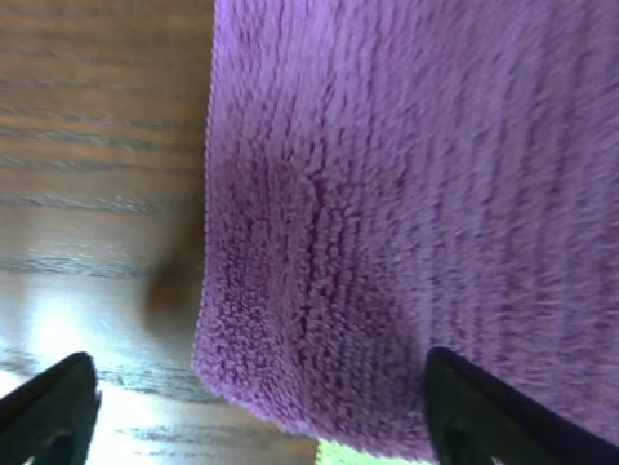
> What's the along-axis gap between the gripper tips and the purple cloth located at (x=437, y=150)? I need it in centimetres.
about 2.4 centimetres
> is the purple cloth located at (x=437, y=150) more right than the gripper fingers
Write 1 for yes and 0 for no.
1
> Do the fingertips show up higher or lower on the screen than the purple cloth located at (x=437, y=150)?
lower
